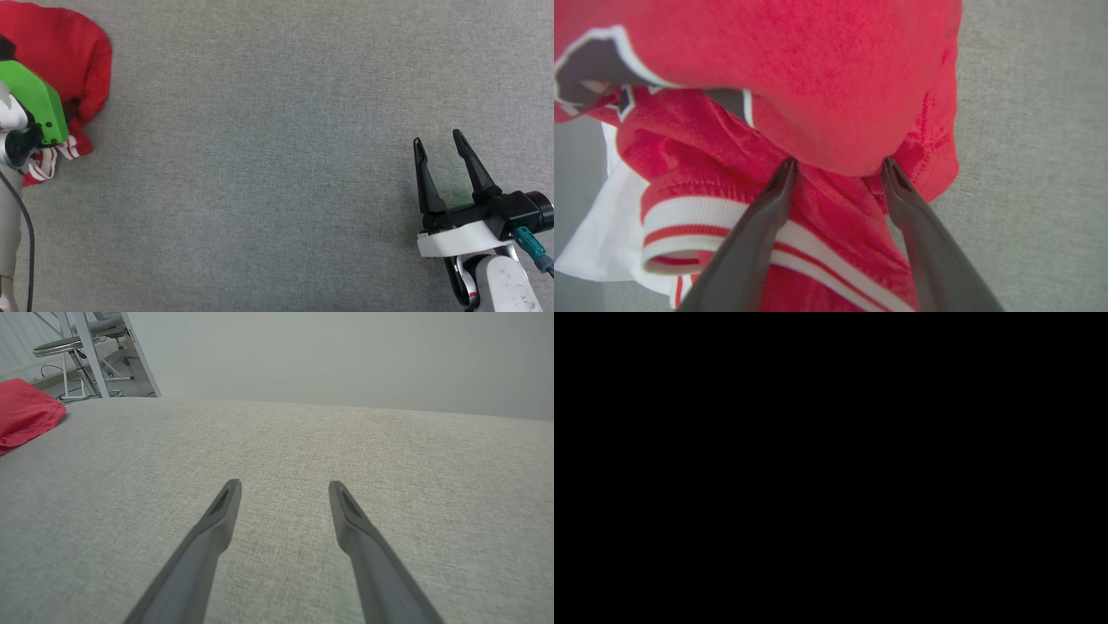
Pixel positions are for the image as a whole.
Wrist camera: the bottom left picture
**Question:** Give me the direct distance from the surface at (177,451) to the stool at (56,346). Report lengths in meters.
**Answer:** Approximately 1.419 m.

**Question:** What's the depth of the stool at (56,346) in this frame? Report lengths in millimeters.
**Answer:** Roughly 1038 mm from the viewpoint.

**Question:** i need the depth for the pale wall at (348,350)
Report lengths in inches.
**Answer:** That's 17.4 in.

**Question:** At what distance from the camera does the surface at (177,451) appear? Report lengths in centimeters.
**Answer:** Roughly 23.1 cm from the viewpoint.

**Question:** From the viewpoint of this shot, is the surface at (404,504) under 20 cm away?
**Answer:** Yes.

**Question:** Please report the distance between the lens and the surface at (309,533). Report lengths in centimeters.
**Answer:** Roughly 14.1 cm.

